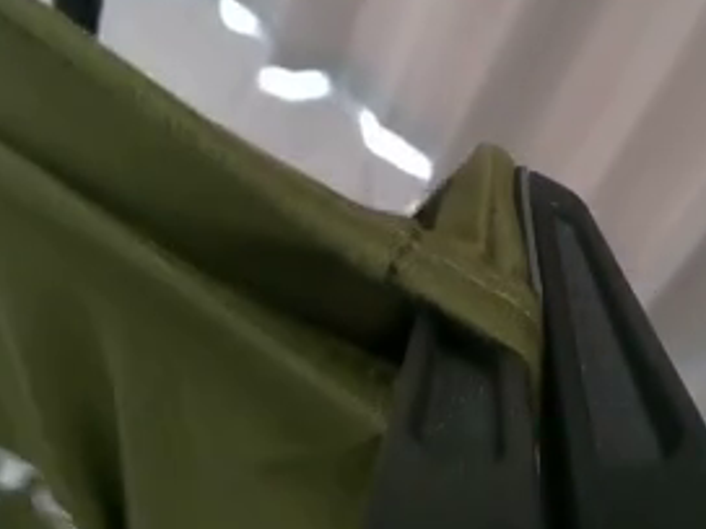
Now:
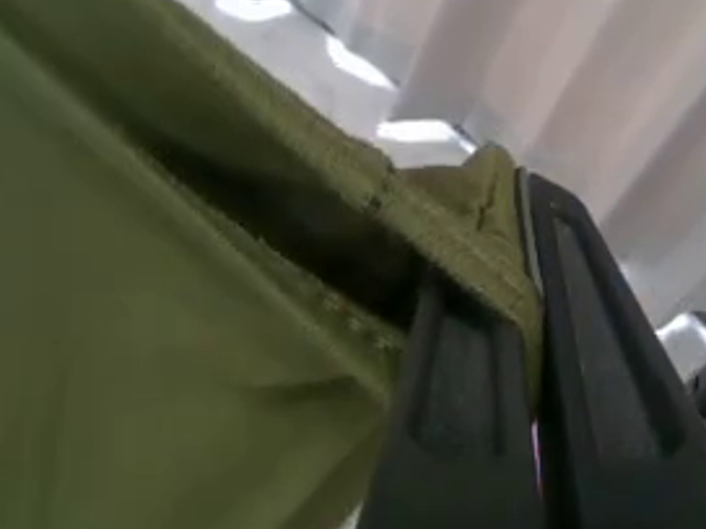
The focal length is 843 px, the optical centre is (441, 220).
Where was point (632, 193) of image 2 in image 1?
[677, 278]
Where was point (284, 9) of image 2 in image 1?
[321, 86]
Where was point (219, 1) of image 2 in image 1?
[259, 77]
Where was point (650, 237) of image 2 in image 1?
[695, 328]
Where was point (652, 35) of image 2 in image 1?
[697, 119]
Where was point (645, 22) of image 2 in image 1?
[689, 106]
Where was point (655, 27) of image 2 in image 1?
[700, 111]
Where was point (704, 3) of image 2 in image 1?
out of view
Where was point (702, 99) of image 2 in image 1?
out of view
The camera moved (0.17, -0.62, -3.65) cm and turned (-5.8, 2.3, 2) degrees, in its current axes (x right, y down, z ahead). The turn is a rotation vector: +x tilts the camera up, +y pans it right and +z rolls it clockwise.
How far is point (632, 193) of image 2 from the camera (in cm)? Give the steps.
Match in image 1: (677, 278)
Lens distortion: small
With the camera's turn undone = (677, 278) rotated by (5.8, -2.3, -2) degrees = (641, 185)
Shift in x = 641 - 632 = 9 px, too small to triangulate
Depth by eye ~ 135.0 cm
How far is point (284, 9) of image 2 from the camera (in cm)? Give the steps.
Match in image 1: (321, 86)
Lens distortion: small
With the camera's turn undone = (321, 86) rotated by (5.8, -2.3, -2) degrees = (277, 1)
Shift in y = 1 - 9 = -8 px, too small to triangulate
Depth by eye ~ 166.0 cm
